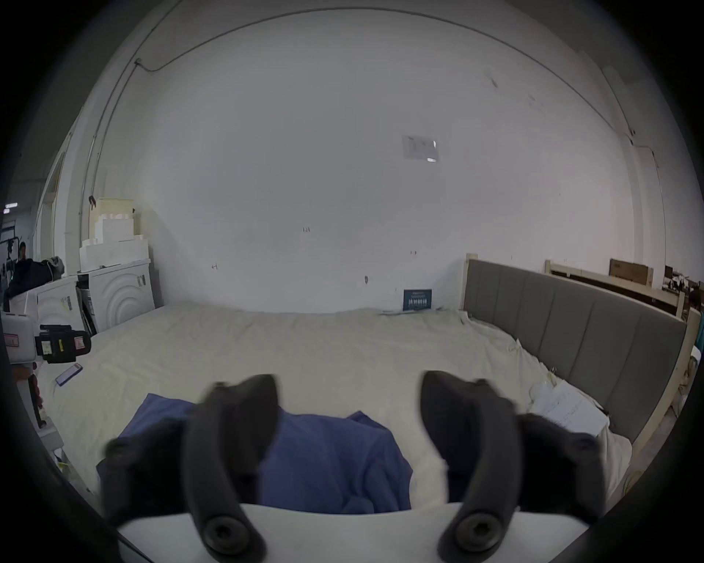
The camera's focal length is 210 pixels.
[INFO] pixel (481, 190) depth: 109.4 cm
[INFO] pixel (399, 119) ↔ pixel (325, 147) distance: 49.4 cm
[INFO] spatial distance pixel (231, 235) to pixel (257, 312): 51.1 cm
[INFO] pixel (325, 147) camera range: 105.0 cm
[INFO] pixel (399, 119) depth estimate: 100.8 cm
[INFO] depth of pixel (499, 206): 111.1 cm
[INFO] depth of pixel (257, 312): 113.9 cm
